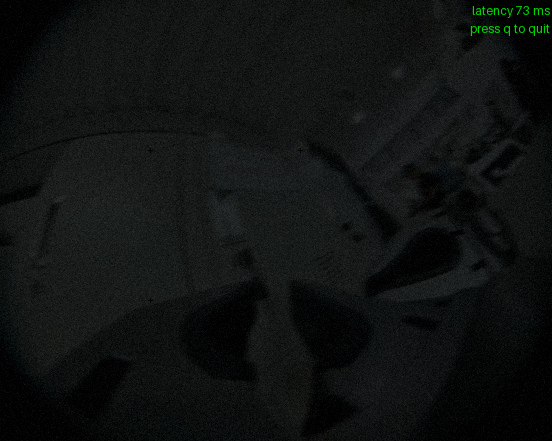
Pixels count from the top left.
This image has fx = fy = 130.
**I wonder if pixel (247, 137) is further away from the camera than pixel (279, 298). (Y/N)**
Y.

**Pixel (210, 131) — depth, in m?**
About 0.946 m.

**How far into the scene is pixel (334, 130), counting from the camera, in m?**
About 4.219 m.

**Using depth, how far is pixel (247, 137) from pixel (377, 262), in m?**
About 1.404 m.

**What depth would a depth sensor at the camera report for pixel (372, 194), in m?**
About 1.124 m.

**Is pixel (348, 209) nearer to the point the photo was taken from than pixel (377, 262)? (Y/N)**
N.

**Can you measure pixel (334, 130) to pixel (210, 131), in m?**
About 5.056 m.

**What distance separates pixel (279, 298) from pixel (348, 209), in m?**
About 0.435 m.

